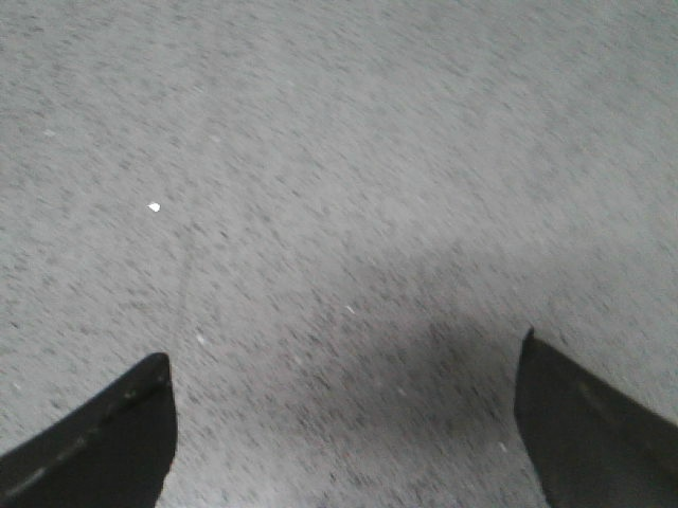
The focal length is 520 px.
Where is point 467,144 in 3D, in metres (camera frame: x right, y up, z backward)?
(0.085, 0.063, -0.338)

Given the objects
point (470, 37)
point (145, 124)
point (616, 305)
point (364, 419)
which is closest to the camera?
point (364, 419)

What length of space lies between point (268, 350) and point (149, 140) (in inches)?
6.01

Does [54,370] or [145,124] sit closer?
[54,370]

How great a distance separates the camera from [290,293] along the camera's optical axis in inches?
11.76

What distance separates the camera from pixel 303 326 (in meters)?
0.293

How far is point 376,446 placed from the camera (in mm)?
273

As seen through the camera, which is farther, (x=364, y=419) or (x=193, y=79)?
(x=193, y=79)

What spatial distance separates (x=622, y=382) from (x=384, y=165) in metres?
0.183

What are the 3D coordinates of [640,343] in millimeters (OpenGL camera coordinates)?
(172, -58, -298)

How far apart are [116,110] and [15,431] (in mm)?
194

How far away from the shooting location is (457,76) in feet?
1.166

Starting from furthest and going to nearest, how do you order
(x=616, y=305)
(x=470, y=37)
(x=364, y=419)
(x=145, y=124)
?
(x=470, y=37) > (x=145, y=124) > (x=616, y=305) > (x=364, y=419)

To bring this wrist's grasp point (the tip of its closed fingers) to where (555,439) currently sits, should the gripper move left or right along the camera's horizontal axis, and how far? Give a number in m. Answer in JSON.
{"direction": "right", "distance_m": 0.038}

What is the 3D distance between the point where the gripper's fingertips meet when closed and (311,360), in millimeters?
174

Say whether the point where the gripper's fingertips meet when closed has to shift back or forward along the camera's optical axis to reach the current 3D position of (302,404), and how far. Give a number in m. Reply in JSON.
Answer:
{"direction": "forward", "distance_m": 0.162}

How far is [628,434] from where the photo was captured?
7.6cm

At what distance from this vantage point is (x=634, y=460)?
0.073 meters

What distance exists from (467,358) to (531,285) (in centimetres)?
5.9

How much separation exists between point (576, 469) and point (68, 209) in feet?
0.993

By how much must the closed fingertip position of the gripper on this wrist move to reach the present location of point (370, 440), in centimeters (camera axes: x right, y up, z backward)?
(1.5, -7.2, -15.7)

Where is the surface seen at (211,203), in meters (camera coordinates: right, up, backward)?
(-0.075, 0.023, -0.316)

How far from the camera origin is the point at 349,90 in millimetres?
348

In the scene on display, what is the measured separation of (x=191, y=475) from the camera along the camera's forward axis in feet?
0.868

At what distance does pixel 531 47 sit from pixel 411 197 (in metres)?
0.147

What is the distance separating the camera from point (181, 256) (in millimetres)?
303
